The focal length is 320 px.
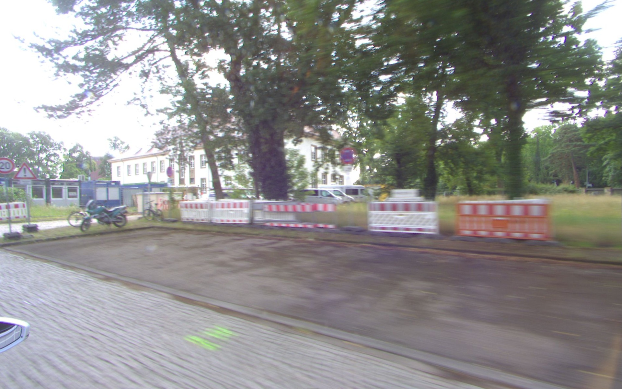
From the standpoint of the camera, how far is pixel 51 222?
18.6 m

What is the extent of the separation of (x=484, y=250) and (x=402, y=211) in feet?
9.14

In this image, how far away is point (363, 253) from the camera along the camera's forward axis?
26.4ft

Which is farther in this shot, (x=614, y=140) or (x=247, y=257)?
(x=614, y=140)

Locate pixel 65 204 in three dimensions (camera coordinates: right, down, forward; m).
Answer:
(-21.64, 0.32, 28.00)

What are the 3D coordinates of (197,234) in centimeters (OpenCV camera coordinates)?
(-448, 129, 1253)

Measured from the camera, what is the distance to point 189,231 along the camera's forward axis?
13.6 meters

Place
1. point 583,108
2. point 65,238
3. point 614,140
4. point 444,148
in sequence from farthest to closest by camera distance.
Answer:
point 614,140
point 444,148
point 65,238
point 583,108

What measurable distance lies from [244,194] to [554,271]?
21627 millimetres

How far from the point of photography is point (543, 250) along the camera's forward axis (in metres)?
7.58

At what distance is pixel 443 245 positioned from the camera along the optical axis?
8557mm

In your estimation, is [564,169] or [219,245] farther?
[564,169]

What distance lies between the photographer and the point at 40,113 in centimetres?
1587

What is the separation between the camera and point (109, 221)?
580 inches

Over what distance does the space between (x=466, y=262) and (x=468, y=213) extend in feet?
8.25

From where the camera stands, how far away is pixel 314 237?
34.2 feet

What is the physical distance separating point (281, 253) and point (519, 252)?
18.9 feet

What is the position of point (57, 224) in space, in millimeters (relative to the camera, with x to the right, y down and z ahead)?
(-14040, 1272, 17579)

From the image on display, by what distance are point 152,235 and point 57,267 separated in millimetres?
4851

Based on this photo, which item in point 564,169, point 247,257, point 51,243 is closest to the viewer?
point 247,257

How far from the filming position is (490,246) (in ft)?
26.7

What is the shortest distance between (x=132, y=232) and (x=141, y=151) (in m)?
59.3
